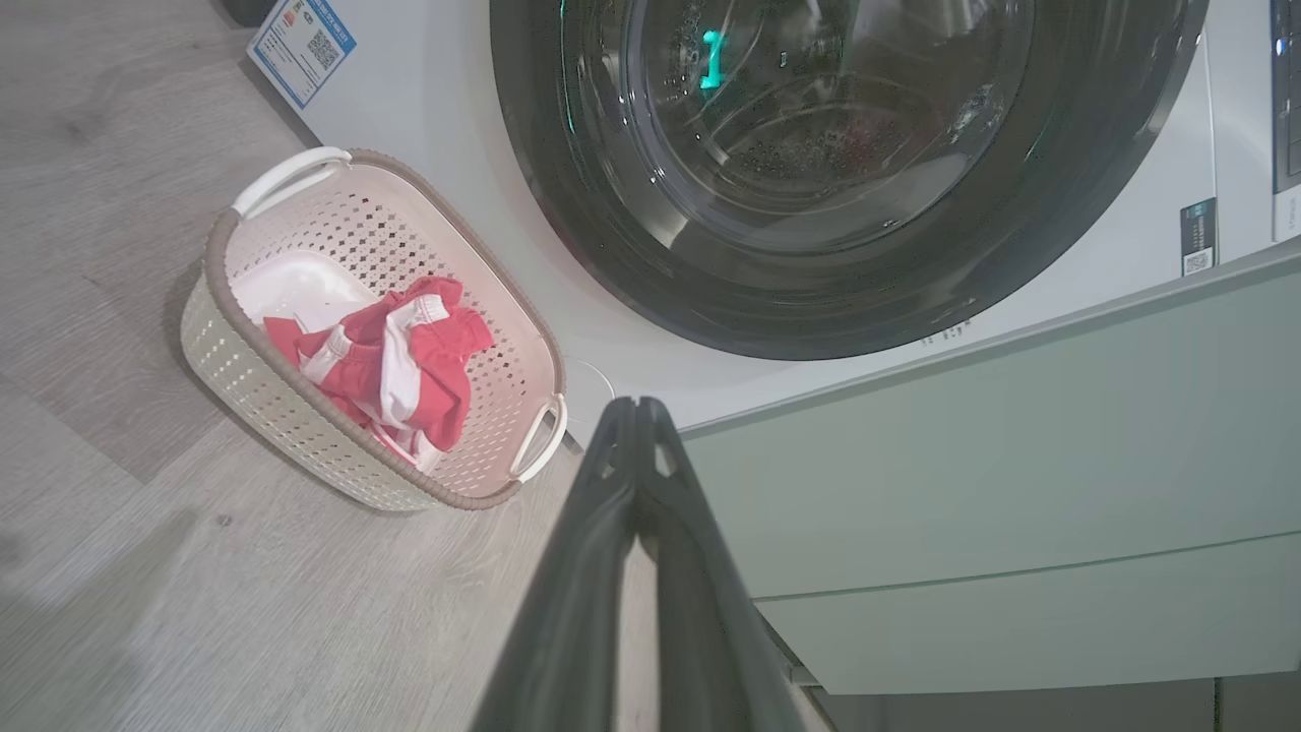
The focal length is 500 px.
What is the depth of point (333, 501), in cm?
46.5
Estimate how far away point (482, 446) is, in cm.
53.3
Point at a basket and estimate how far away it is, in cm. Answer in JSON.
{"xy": [341, 204], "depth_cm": 44.5}
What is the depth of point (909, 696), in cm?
107.8
